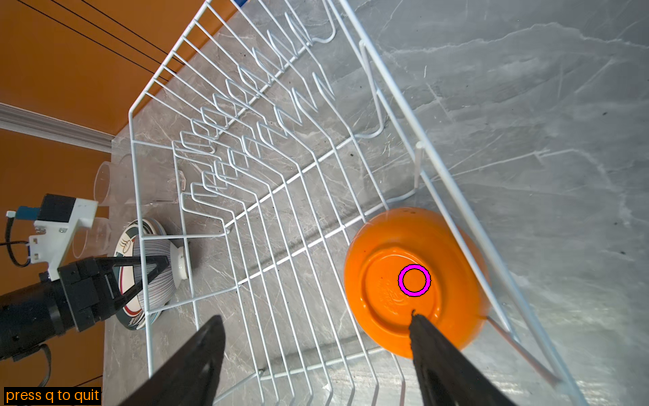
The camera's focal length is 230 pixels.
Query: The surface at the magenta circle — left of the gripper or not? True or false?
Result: false
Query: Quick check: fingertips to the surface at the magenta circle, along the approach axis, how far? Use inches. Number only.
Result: 1.9
